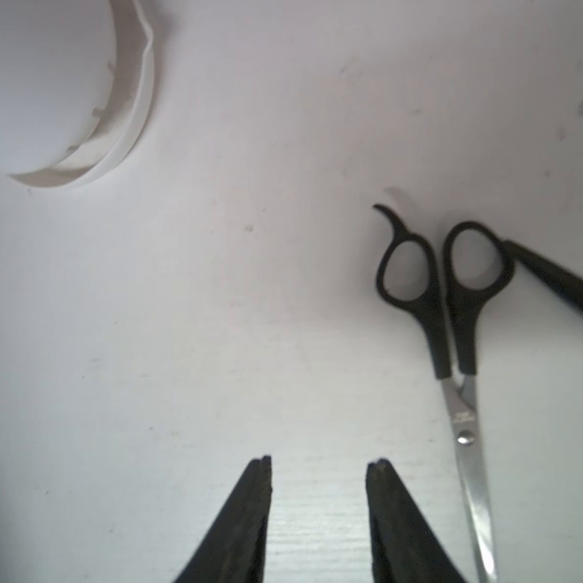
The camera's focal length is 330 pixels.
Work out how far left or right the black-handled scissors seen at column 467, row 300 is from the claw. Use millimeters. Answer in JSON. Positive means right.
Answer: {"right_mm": 63}
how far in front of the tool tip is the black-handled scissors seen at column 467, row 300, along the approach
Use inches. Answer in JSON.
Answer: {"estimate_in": 2.3}
